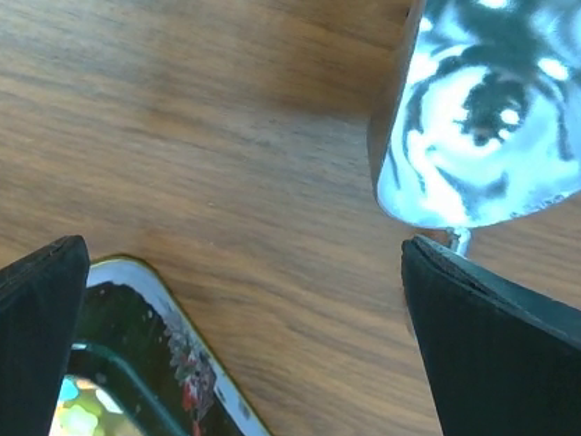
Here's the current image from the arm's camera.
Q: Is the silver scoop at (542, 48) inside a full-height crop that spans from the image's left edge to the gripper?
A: no
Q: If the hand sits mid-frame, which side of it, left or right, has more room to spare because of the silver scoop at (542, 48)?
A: left
